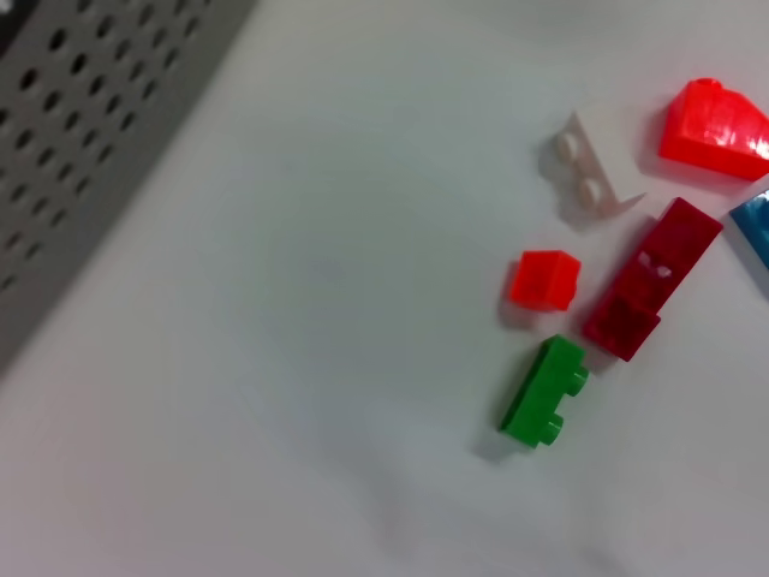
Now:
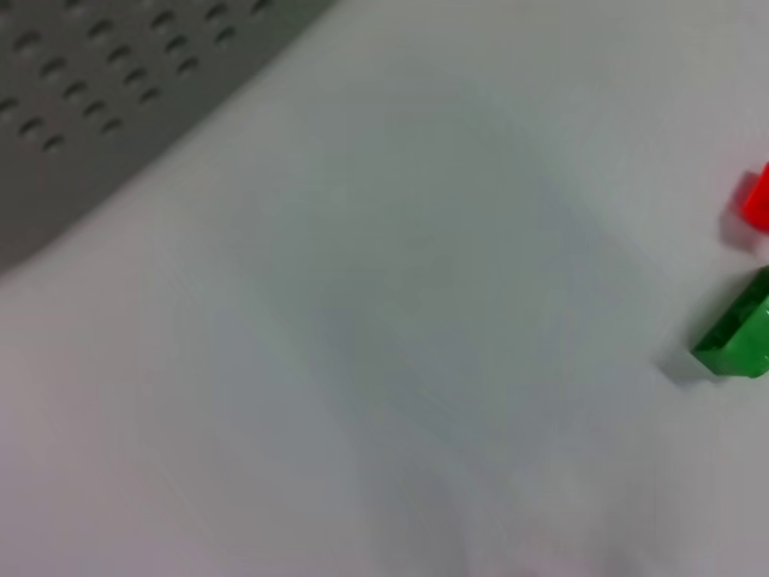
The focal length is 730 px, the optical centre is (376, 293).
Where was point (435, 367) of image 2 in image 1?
[280, 498]
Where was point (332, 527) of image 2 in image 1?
out of view
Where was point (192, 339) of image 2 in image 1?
[63, 526]
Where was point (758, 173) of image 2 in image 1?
[518, 261]
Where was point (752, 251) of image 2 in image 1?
[531, 329]
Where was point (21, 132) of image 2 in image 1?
out of view
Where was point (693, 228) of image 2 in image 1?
[477, 321]
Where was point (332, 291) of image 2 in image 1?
[176, 453]
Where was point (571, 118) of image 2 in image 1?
[352, 252]
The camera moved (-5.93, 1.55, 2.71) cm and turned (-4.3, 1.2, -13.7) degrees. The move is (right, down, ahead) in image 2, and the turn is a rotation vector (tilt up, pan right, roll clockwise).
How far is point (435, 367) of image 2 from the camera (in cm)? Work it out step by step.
Match in image 1: (280, 498)
Lens distortion: small
Without the rotation = (280, 498) rotated by (4.3, -1.2, 13.7) degrees = (227, 411)
Disparity in x = 227 − 435 = -208 px
Pixels from centre = 227 − 376 = -149 px
Depth = (focal length × move right − pixels from centre × move ahead) / disparity = (730 × (-5.93) − (-149) × 2.71) / (-208) = (-4328.9 − (-403.79)) / (-208) = -3925.11 / (-208) = 18.9 cm
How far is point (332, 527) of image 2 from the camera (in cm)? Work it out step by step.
Match in image 1: out of view, so can't triangulate
Depth ≈ 18.4 cm
